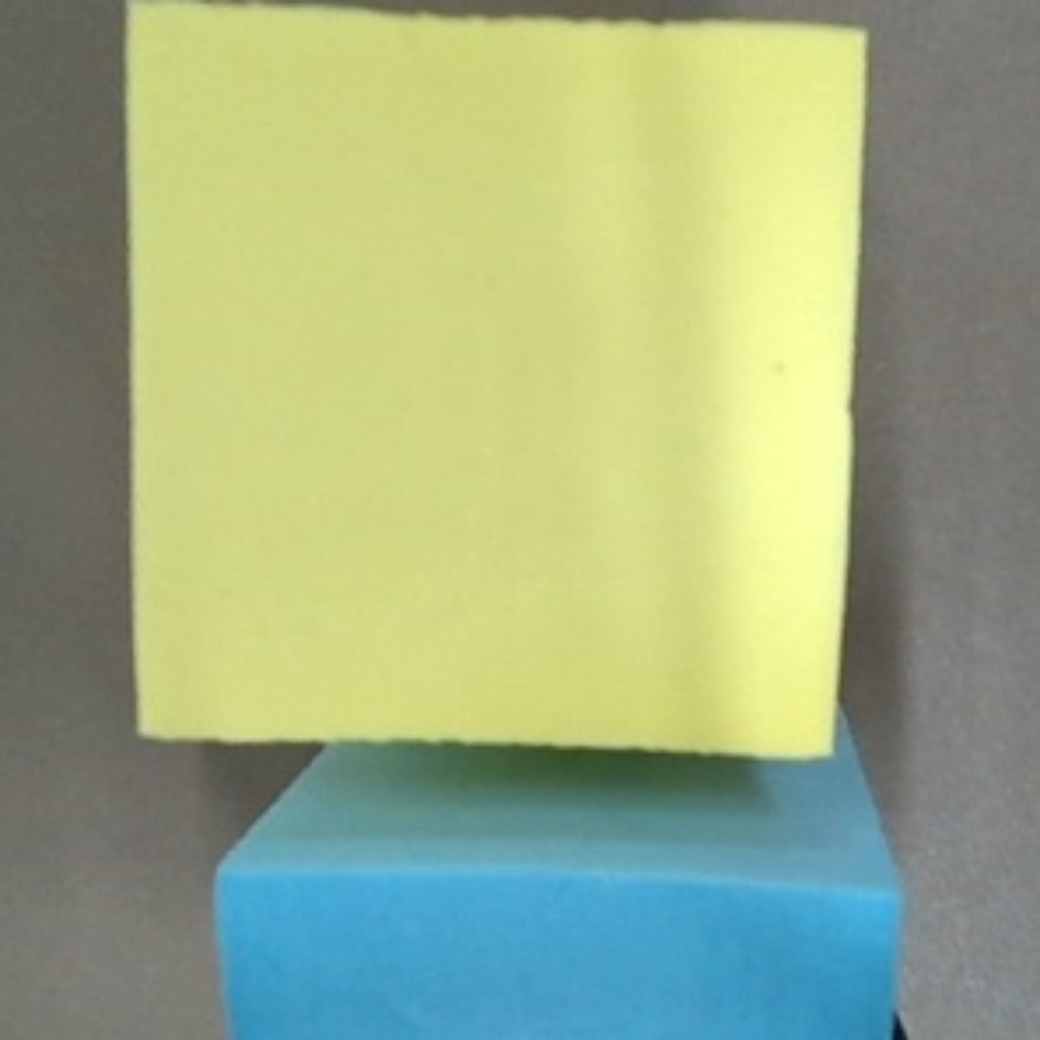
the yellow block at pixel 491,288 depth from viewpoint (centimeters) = 11.2
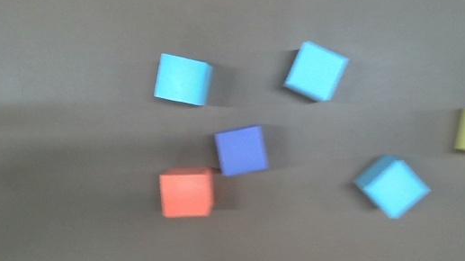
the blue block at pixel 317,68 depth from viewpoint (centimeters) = 45.7
